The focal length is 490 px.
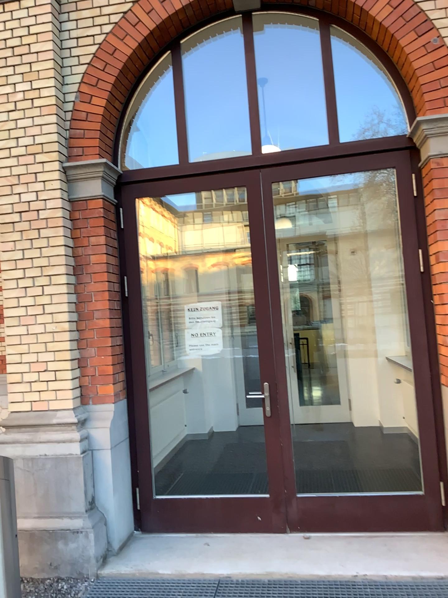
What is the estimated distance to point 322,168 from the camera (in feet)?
12.2

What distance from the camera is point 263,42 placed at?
4.36 m

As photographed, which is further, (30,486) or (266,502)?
(266,502)

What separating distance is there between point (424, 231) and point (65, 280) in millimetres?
2604

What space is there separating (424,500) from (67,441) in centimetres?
257

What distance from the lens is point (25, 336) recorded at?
3.64m

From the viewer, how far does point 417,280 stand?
352 centimetres

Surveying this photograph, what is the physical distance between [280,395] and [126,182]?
80.6 inches

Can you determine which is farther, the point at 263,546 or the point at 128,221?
the point at 128,221

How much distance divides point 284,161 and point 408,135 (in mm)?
916

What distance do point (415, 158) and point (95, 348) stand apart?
2.74 meters

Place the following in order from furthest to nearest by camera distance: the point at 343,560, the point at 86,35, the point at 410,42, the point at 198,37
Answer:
the point at 198,37 > the point at 86,35 > the point at 410,42 > the point at 343,560

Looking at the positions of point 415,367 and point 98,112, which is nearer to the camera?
point 415,367

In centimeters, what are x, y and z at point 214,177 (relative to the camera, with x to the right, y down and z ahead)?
(-6, -89, 384)

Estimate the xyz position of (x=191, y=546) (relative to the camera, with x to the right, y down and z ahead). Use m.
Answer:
(-0.23, 1.83, 3.57)

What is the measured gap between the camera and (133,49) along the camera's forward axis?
150 inches

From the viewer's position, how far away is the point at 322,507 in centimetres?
359

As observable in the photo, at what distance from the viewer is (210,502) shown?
374 cm

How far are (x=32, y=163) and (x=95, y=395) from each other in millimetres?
1793

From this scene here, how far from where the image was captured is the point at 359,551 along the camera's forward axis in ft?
10.9

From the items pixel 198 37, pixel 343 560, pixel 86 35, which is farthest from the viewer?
pixel 198 37

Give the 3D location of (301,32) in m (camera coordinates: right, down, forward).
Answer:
(0.66, -2.20, 4.18)

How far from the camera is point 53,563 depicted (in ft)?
10.7
